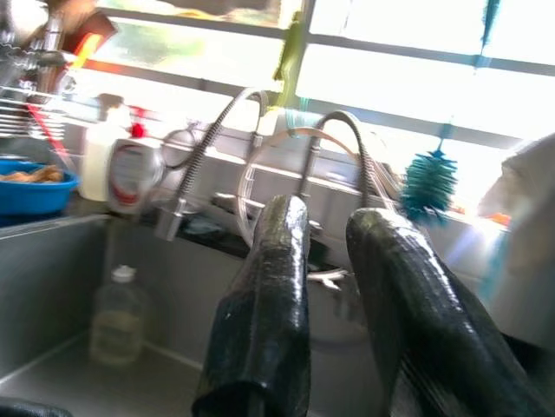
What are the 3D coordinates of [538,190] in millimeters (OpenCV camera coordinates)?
(281, -13, 368)

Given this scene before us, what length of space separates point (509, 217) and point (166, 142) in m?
0.56

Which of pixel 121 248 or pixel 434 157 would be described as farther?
pixel 121 248

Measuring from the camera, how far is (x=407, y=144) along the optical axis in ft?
1.89

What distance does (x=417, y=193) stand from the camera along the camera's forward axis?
1.279 ft

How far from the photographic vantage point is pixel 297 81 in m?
0.58

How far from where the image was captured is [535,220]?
1.183 feet

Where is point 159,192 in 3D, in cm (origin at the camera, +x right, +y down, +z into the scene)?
(-21.5, -2.0, 63.9)

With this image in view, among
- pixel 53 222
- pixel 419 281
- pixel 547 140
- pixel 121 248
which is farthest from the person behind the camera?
pixel 121 248

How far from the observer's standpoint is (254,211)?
55.5 centimetres

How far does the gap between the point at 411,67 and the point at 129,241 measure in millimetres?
564

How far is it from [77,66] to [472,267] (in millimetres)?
764

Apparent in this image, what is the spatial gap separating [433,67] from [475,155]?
6.02 inches

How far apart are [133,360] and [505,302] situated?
57.1 centimetres

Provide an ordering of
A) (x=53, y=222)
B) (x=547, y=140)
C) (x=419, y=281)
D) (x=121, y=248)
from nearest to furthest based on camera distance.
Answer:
1. (x=419, y=281)
2. (x=547, y=140)
3. (x=53, y=222)
4. (x=121, y=248)

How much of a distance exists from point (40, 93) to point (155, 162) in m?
0.27

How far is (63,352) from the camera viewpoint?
0.58 meters

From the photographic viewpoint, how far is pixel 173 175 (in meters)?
0.64

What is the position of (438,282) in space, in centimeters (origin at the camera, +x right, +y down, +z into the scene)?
(2.9, 1.4, 6.2)

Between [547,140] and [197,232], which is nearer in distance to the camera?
[547,140]

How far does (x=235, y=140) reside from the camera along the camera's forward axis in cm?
71.0

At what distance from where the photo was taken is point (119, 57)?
70.9 cm

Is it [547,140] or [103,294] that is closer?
[547,140]
